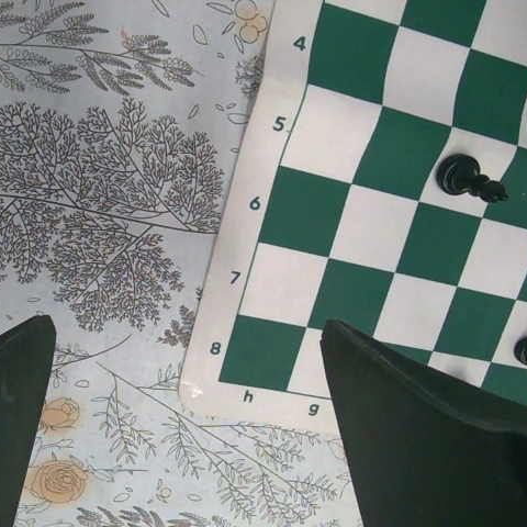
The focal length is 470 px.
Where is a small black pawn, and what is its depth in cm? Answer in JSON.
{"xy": [460, 178], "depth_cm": 22.1}
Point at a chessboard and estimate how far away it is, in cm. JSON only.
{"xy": [408, 82], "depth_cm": 21.6}
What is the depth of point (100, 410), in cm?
23.8
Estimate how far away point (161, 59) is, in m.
0.202
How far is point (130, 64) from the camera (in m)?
0.201
